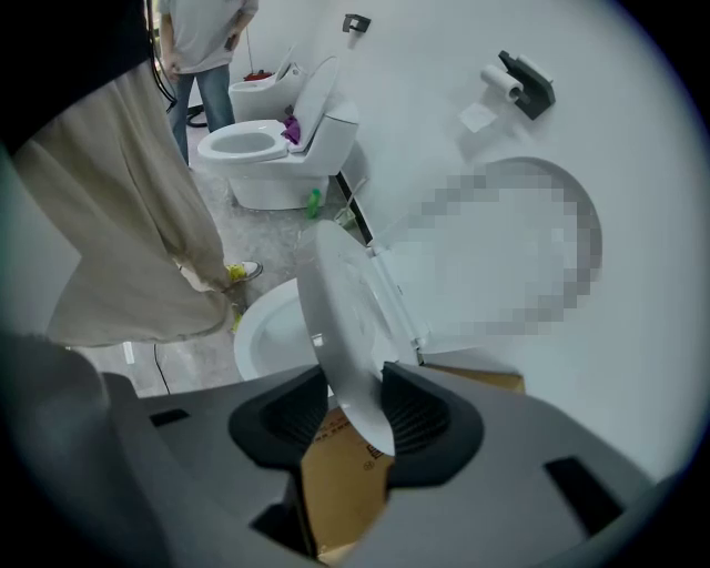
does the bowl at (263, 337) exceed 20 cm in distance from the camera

yes

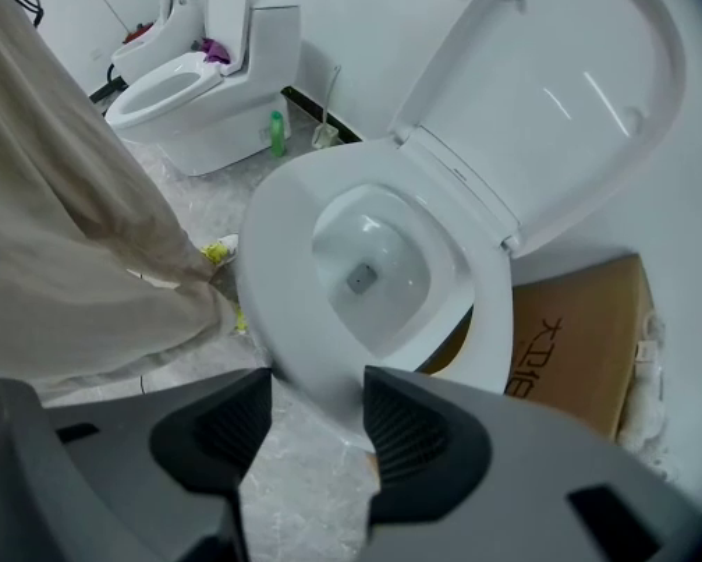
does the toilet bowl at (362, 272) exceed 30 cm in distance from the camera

yes

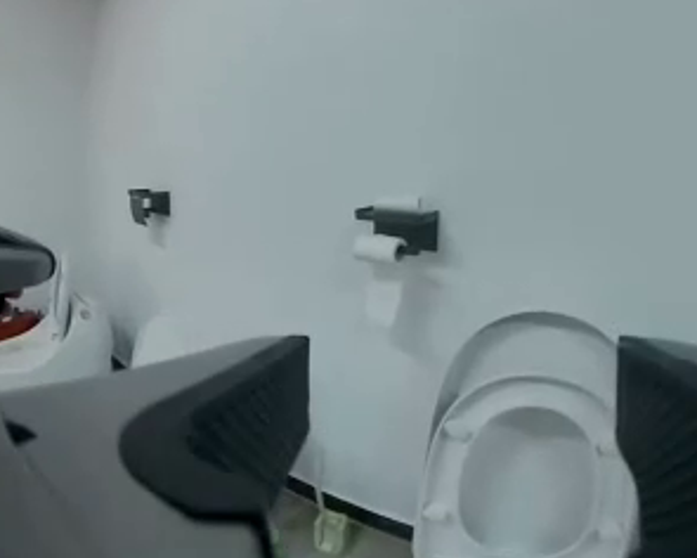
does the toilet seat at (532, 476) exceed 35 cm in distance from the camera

yes

